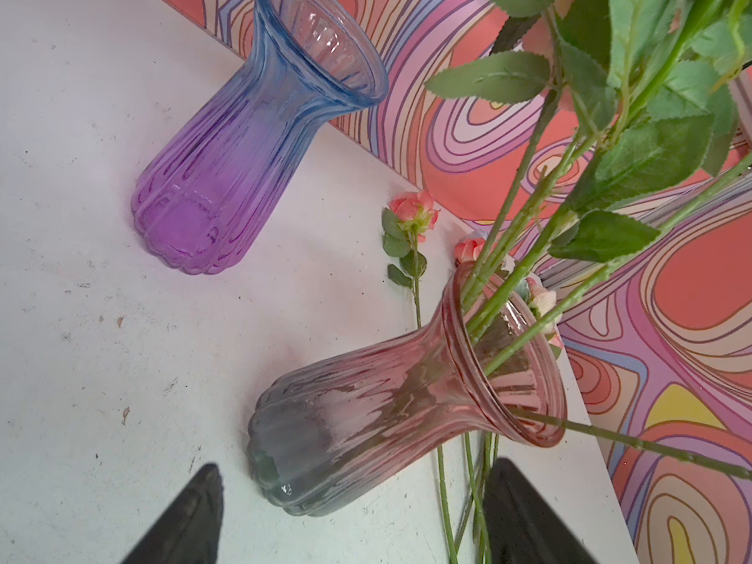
Q1. What move do the gripper fingers need, in their own frame, to reach the vase near [312, 72] (cm)?
A1. left 1.8 cm; up 6.6 cm; forward 18.3 cm

